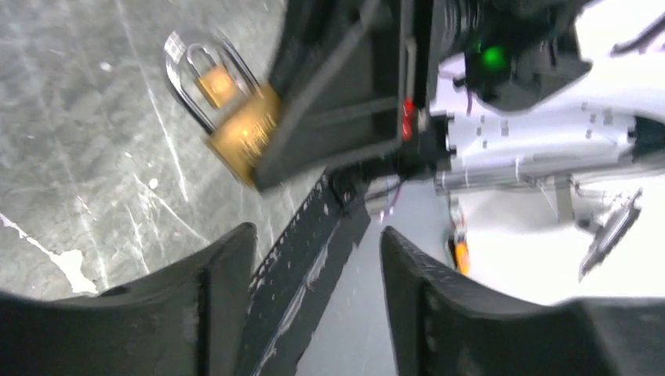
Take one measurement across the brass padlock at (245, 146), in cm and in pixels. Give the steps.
Actual size ≈ 3.2 cm
Opposite edges: (227, 165), (279, 113)
Size in the image = sqrt((279 - 227)^2 + (165 - 113)^2) = 74 px
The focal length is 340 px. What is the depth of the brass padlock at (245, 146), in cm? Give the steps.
Distance = focal length * actual size / size in the image = 340 * 3.2 / 74 = 14.7 cm
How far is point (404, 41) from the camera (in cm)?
15.3
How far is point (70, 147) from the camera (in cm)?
23.2
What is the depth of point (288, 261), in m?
0.390
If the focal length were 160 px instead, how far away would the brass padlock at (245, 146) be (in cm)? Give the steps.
Distance = focal length * actual size / size in the image = 160 * 3.2 / 74 = 6.9 cm
